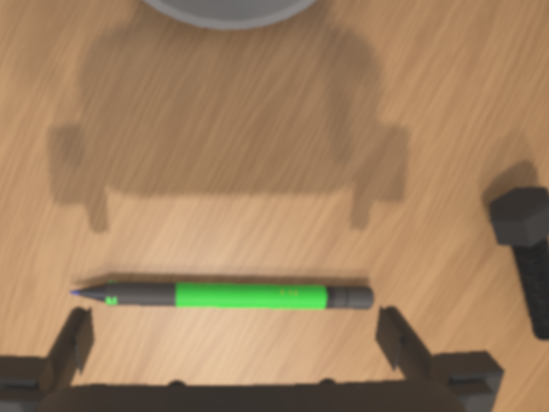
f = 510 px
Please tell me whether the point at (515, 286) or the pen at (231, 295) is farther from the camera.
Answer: point at (515, 286)
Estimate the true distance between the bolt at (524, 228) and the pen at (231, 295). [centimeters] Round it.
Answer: 13
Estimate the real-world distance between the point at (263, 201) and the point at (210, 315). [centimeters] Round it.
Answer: 6
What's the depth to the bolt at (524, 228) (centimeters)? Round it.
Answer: 21
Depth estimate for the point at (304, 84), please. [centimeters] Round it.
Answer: 21
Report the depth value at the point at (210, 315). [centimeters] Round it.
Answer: 23
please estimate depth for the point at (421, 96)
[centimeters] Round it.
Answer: 22
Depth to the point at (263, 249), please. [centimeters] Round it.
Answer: 23
